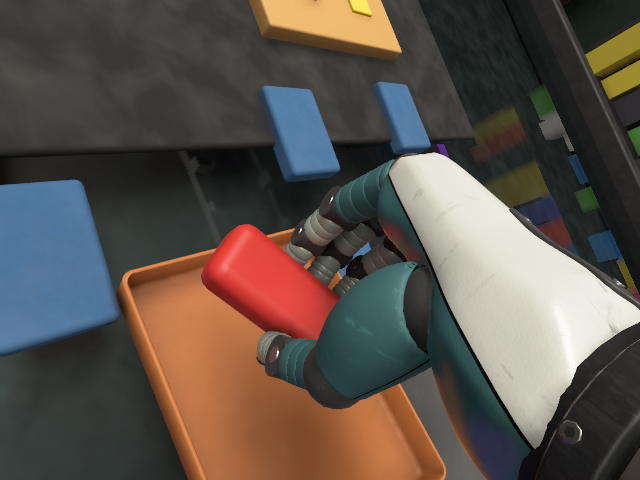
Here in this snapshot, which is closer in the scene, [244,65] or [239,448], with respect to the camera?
[239,448]

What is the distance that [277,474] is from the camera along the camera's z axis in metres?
0.25

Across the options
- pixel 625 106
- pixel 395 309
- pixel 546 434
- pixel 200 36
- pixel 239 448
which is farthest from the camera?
pixel 625 106

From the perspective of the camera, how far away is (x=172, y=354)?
25.5 cm

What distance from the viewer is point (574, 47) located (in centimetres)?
109.2

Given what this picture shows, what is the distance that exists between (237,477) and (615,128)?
4.135ft

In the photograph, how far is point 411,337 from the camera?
0.317 feet

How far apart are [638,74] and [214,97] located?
3154 mm

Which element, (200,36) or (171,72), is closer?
(171,72)

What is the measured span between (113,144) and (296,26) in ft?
0.79

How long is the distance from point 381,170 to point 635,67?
10.680 ft

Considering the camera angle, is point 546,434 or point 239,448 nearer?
point 546,434

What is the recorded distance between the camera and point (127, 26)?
12.33 inches

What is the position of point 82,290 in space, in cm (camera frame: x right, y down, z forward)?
(-13.7, 2.9, 22.8)

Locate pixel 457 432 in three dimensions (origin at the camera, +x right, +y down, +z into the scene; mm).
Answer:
(29, 41, 84)

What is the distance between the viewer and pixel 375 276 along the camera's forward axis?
0.11 meters

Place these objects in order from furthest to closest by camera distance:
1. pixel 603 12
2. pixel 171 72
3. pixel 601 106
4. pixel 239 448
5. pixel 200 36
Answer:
pixel 603 12, pixel 601 106, pixel 200 36, pixel 171 72, pixel 239 448

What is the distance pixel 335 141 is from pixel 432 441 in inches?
11.76

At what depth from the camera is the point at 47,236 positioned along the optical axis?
226 millimetres

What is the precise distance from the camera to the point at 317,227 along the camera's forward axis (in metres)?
0.18

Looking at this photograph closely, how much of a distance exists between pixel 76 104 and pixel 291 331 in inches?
8.84

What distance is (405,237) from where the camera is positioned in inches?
4.46

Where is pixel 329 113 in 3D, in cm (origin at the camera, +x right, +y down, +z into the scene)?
(1.0, -13.8, 43.0)
